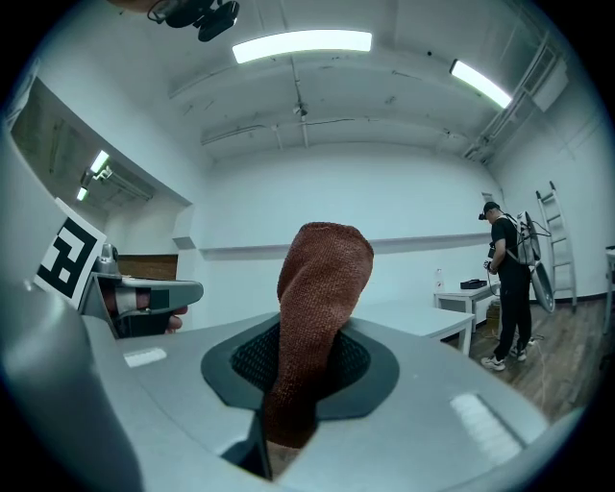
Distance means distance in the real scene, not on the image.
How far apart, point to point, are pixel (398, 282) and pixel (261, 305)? 160 centimeters
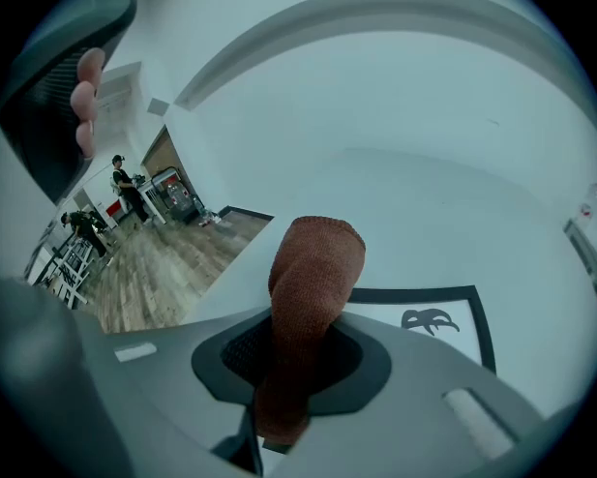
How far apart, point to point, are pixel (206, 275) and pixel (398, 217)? 136 centimeters
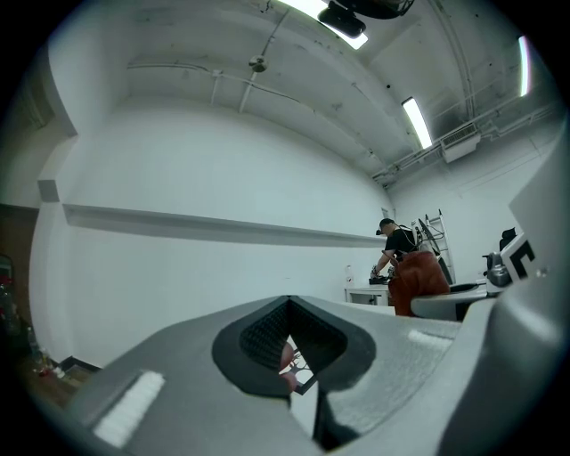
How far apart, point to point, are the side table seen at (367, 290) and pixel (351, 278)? 30 centimeters
